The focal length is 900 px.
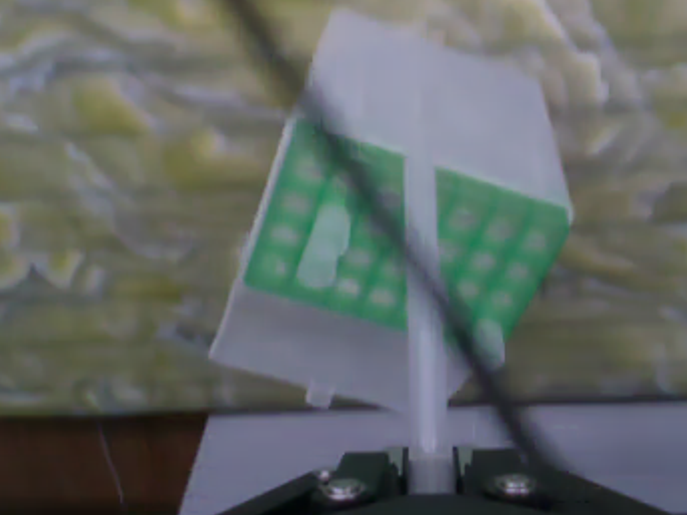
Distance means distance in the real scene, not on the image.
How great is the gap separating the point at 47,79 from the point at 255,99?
10.8cm

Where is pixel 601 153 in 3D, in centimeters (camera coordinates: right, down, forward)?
(14.5, -5.8, 49.4)

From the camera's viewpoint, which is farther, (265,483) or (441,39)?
(265,483)

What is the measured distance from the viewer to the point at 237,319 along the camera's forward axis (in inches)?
18.20

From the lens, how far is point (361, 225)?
37.2 cm

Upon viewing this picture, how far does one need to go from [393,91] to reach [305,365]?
0.162 m

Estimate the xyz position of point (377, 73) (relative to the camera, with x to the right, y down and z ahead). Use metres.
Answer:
(0.015, -0.085, 0.415)

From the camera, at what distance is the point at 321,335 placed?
0.479 meters

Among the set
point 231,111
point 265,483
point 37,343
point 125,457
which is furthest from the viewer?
point 125,457

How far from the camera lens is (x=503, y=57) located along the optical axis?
46.5 centimetres

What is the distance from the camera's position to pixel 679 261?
21.13 inches

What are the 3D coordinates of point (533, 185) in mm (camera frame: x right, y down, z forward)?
(79, -30, 371)

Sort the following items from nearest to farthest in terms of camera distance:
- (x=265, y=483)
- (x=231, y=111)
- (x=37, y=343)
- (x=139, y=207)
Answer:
(x=231, y=111)
(x=139, y=207)
(x=37, y=343)
(x=265, y=483)

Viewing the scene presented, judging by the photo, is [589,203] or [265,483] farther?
[265,483]

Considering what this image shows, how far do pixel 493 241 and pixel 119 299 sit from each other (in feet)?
0.976

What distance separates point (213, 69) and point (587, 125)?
0.669 ft

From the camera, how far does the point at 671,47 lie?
0.451 metres

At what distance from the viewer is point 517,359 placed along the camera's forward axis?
1.978 ft

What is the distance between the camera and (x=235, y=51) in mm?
476

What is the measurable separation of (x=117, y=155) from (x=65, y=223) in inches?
2.43

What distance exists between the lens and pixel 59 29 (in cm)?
47.8

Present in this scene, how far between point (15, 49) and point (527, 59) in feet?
0.871

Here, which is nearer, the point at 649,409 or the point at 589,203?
the point at 589,203
